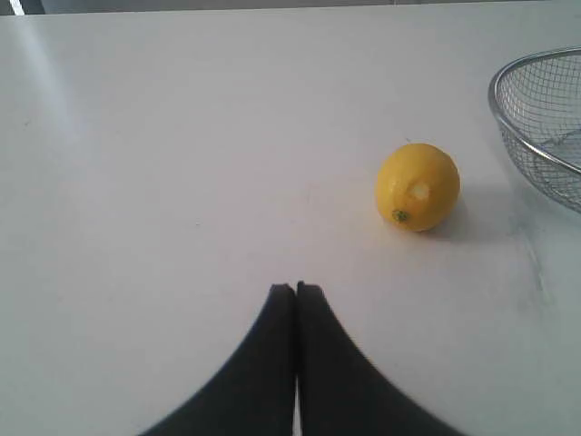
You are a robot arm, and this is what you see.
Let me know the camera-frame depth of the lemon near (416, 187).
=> About 0.285 meters
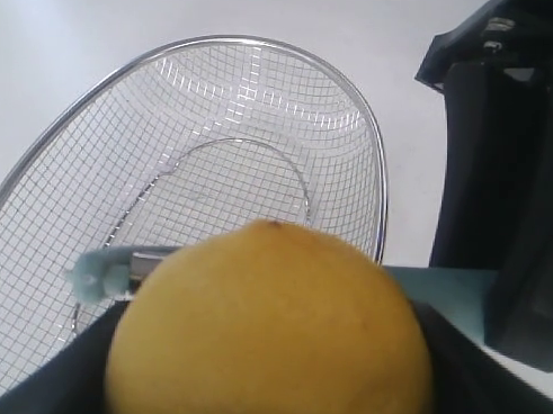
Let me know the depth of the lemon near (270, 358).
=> About 0.079 meters
